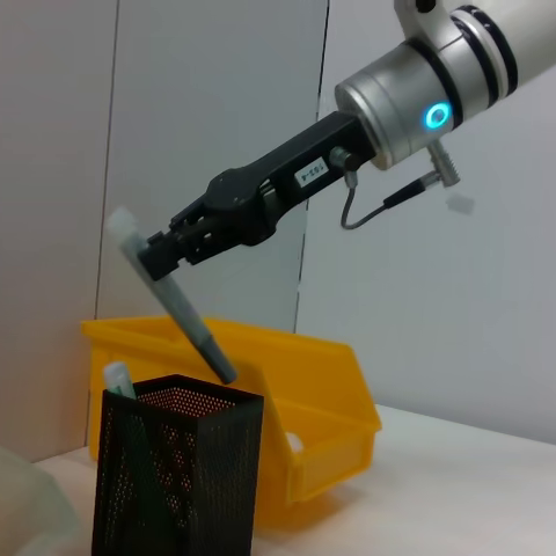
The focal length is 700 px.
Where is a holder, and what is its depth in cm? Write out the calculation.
Pixel: (177, 481)
Endpoints: (97, 462), (257, 473)
Apparent size = √((257 - 97)² + (473 - 462)²) = 160 px
True size ≈ 9.7 cm
Distance from the camera = focal length × true size / apparent size = 700 × 9.7 / 160 = 42.4 cm
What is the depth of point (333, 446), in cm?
51.7
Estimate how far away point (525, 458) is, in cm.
73.1
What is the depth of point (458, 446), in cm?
75.0
